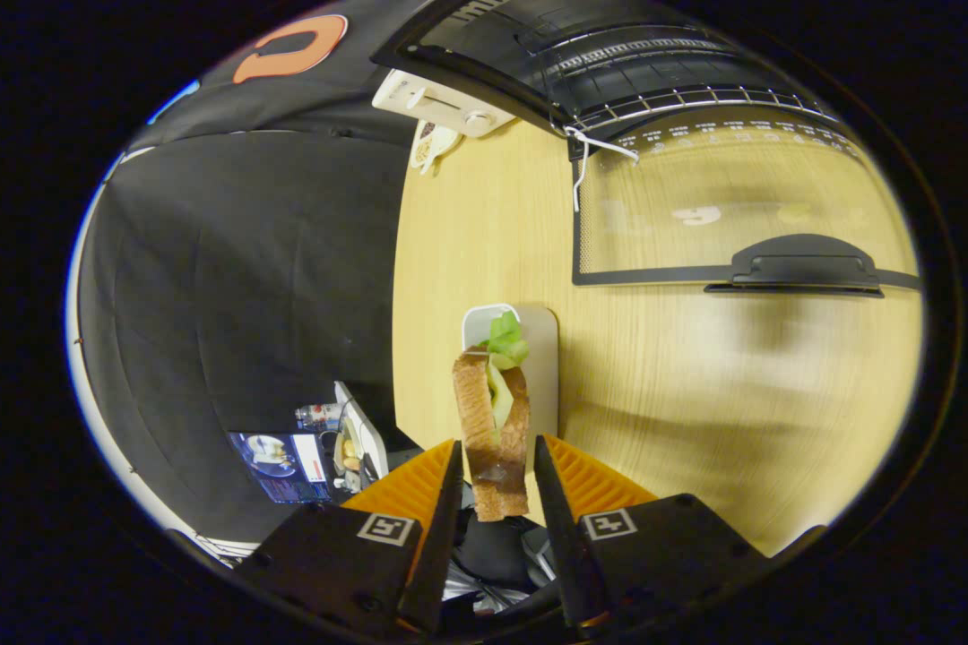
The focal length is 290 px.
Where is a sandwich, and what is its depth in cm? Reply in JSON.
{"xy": [487, 433], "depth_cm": 12.3}
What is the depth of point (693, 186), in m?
0.14
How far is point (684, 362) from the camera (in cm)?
15.6
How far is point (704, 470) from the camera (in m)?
0.13
